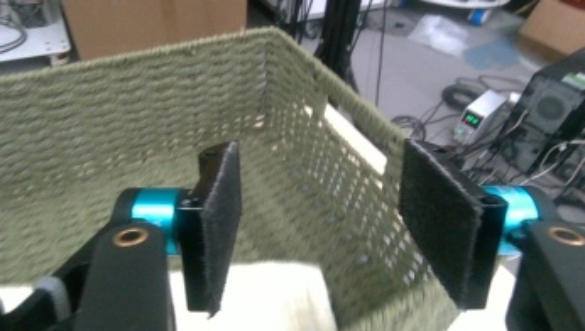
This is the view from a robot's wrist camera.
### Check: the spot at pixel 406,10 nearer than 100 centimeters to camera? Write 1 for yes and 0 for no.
0

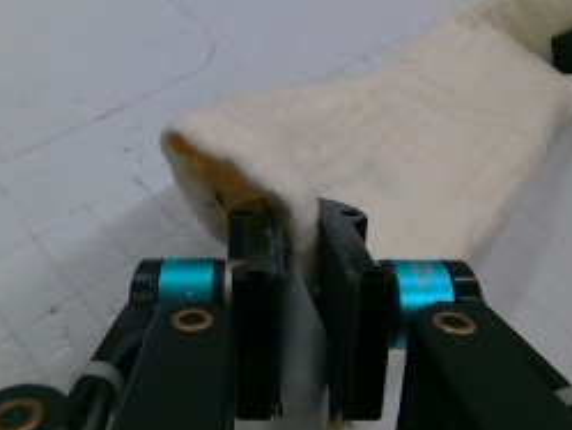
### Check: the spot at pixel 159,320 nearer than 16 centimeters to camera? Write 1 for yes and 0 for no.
1

